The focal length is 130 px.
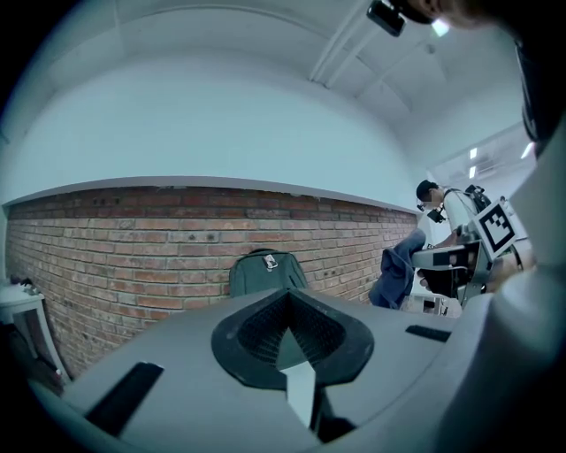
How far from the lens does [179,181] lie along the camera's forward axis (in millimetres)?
455

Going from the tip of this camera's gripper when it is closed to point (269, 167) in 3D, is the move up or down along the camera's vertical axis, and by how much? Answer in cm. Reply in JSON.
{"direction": "up", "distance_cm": 30.8}

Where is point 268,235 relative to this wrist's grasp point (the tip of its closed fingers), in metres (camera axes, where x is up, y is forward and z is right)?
(0.001, 0.537, -0.091)

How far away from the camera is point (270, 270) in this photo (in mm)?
511

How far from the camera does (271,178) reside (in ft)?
1.815

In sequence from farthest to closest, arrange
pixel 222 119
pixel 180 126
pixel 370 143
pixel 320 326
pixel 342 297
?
pixel 370 143 > pixel 342 297 > pixel 222 119 > pixel 180 126 > pixel 320 326

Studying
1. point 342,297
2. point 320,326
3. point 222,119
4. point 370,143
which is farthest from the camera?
point 370,143

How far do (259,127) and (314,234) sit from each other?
0.642 metres

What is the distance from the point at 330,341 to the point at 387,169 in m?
1.447

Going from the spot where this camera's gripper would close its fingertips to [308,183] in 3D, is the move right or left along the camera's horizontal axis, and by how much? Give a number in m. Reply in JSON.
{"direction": "right", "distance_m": 0.103}

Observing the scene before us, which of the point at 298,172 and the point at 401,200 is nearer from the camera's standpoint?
the point at 298,172

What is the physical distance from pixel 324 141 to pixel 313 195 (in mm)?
362

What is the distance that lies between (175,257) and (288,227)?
1.824 feet

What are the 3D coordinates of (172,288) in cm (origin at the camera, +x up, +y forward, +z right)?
(-27.3, 43.5, -48.1)

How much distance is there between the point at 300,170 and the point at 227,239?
1.550ft

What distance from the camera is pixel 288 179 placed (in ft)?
1.916

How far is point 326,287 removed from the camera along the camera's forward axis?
0.709 metres

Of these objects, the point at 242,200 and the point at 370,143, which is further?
the point at 370,143

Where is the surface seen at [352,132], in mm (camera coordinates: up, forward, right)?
(772, 900, 557)

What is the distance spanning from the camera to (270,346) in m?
0.080

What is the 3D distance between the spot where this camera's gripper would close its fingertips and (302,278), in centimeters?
42.0

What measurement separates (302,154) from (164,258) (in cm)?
81.9

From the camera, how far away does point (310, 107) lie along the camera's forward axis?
77.3 centimetres

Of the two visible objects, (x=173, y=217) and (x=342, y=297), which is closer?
(x=173, y=217)

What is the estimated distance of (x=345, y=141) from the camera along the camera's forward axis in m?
0.818

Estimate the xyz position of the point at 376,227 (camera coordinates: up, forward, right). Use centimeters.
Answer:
(-2.3, 100.0, 77.3)

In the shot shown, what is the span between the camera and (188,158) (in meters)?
0.429
